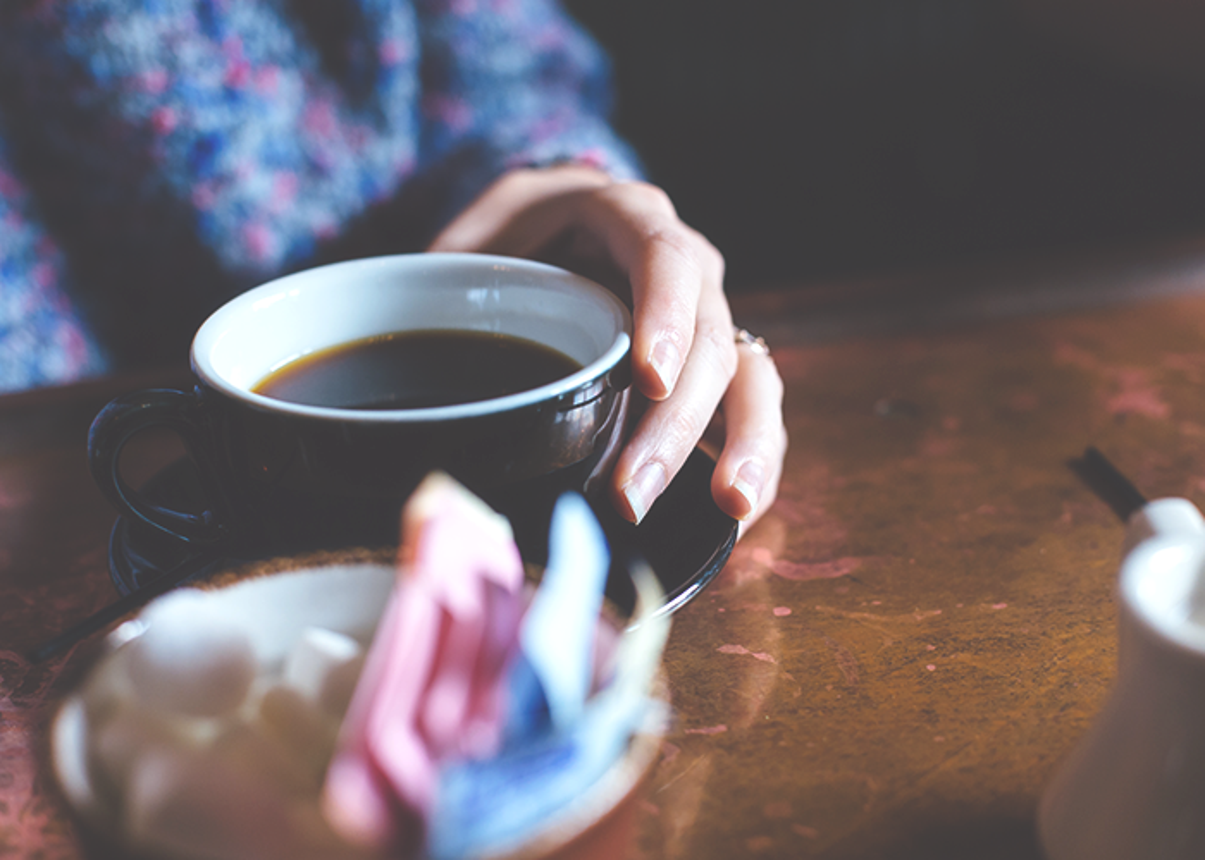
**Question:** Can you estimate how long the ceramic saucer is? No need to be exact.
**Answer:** 17 cm

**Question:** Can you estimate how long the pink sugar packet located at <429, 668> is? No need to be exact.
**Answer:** 6 cm

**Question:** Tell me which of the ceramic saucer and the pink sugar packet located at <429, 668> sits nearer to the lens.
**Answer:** The pink sugar packet

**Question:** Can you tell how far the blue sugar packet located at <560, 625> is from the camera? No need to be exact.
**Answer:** 21 cm

